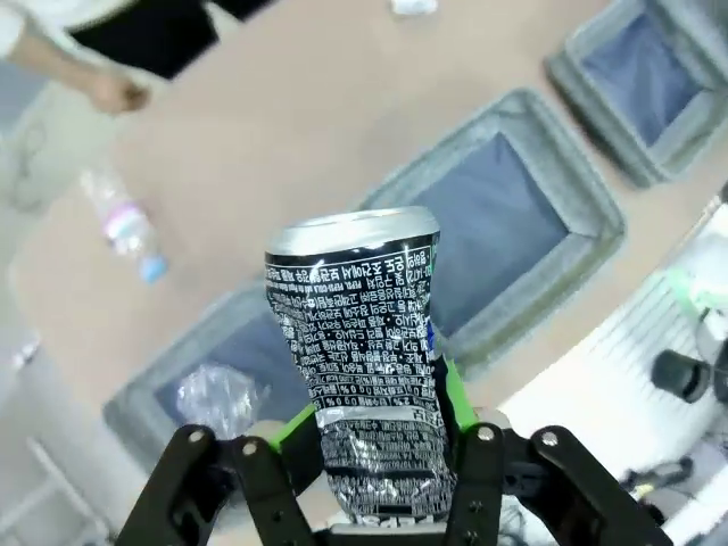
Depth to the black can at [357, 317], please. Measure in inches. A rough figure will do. 4 inches
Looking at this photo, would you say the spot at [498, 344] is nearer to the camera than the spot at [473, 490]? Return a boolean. false
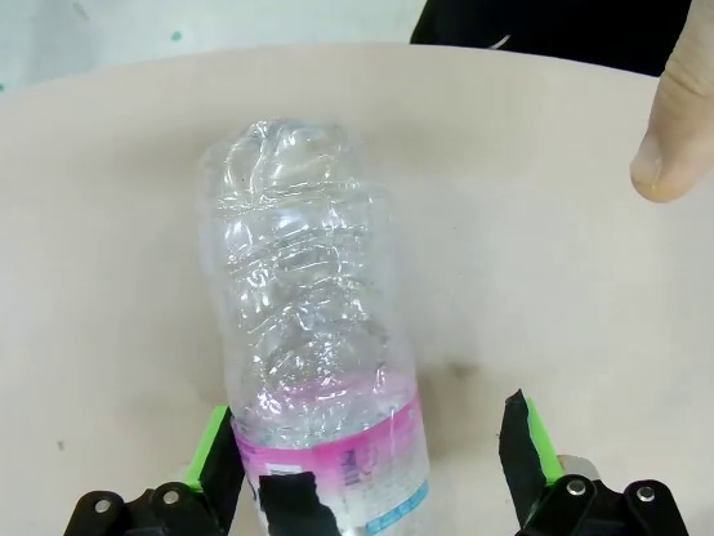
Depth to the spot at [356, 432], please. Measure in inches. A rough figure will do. 4 inches
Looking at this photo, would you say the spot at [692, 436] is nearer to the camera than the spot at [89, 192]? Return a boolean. false
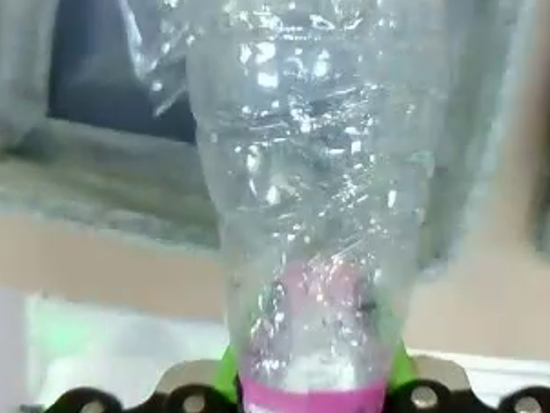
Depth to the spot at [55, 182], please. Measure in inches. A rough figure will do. 14 inches
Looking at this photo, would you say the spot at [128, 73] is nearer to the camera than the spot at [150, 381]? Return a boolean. true
